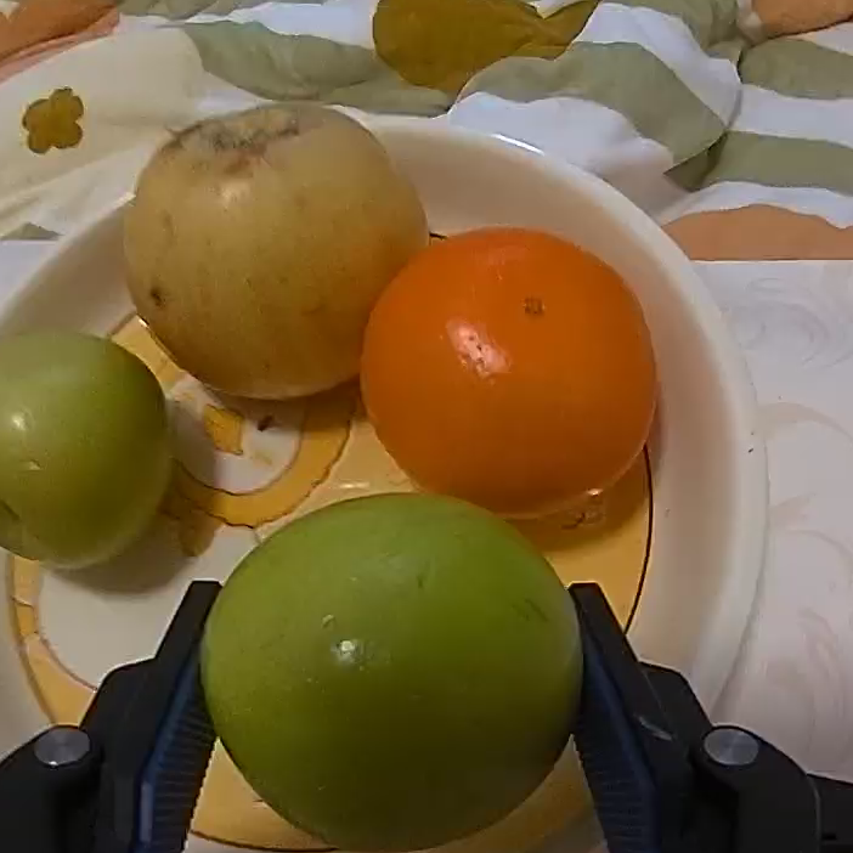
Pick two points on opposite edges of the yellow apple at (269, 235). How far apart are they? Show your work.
Real size ≈ 6.7 cm
Edges: (196, 377), (335, 111)
Size in pixels = √((335 - 196)² + (377 - 111)²) = 300 px
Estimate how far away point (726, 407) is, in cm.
13.4
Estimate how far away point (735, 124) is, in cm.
47.0
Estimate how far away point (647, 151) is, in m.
0.40
